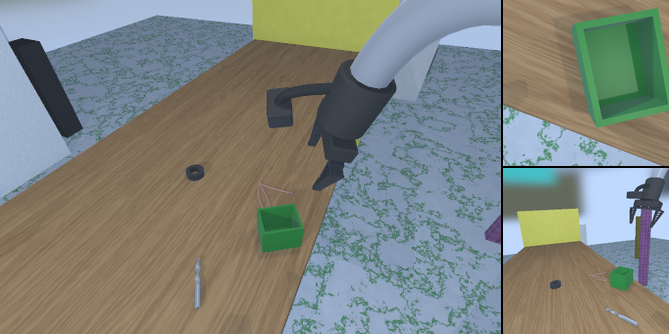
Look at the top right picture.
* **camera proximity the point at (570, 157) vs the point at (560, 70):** the point at (560, 70)
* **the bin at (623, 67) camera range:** 388 millimetres
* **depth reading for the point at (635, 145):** 400 millimetres
